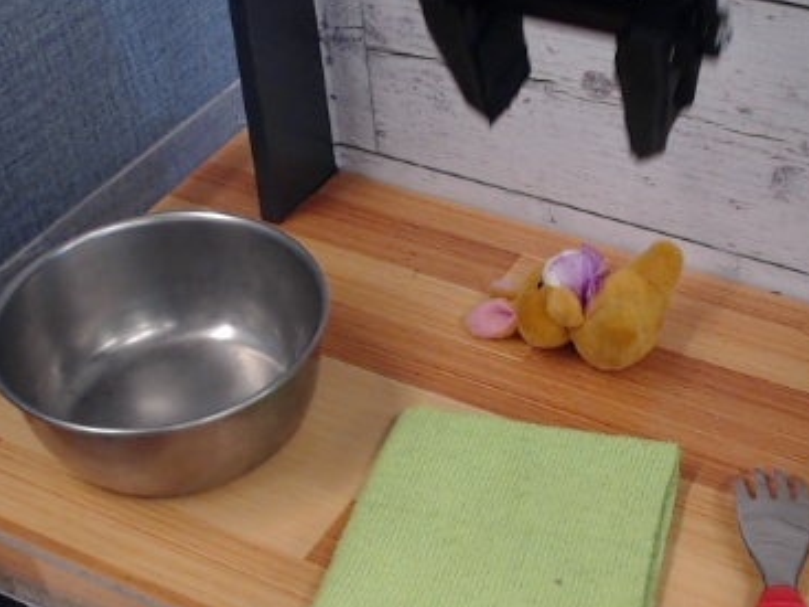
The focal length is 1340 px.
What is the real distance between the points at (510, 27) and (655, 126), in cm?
6.3
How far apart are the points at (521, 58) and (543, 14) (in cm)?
4.6
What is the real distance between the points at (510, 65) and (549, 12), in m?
0.044
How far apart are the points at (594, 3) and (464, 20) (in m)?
0.041
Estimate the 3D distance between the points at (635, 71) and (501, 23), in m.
0.061
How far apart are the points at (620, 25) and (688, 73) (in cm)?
3.4
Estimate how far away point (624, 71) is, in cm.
37.3
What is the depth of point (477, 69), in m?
0.406
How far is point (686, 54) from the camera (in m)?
0.369
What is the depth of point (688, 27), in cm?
36.2
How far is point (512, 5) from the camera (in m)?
0.387
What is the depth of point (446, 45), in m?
0.401
